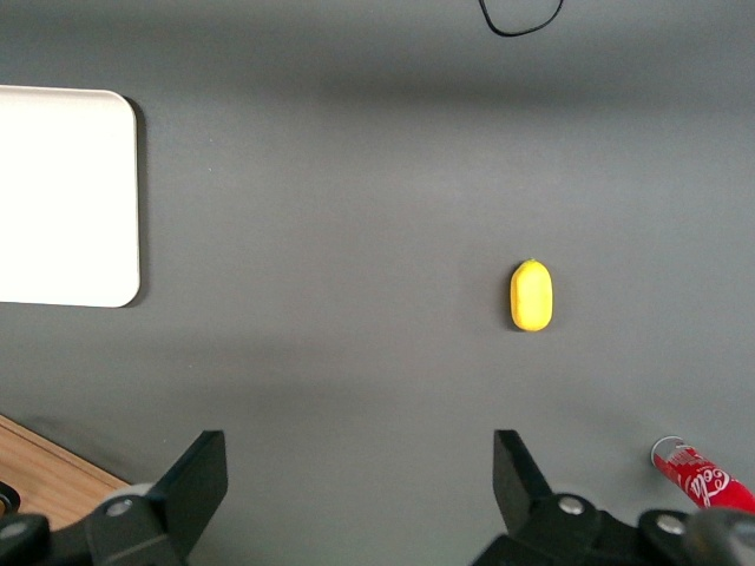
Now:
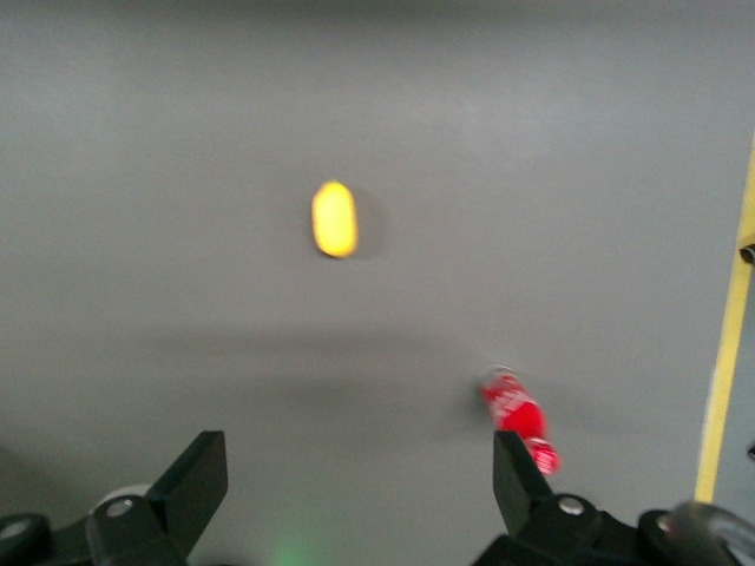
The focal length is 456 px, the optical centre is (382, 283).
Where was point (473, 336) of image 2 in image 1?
[651, 409]
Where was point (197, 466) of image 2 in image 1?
on the gripper
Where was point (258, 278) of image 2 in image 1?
[449, 348]
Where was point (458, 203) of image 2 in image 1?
[646, 282]
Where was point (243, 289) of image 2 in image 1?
[433, 358]
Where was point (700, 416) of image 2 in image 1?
out of view
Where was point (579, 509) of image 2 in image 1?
on the gripper
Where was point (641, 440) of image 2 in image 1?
out of view
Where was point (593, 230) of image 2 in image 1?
out of view
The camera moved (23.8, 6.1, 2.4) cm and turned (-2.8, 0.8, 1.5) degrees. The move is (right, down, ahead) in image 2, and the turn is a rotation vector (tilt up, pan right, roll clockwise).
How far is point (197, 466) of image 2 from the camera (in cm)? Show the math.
In image 1: it moves with the camera, so can't triangulate
Estimated depth: about 11.9 cm
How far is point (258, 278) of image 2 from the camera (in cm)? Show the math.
In image 1: (449, 348)
Lens distortion: small
Corrected for the turn = (449, 348) rotated by (2.8, -0.8, -1.5) degrees = (444, 324)
Disparity in x = 444 - 258 = 186 px
Pixels from centre = 444 - 382 = 62 px
Depth = (focal length * move right - pixels from centre * move ahead) / disparity = (456 * 23.8 - 62 * 2.4) / 186 = (10852.8 - 148.8) / 186 = 10704 / 186 = 57.5 cm
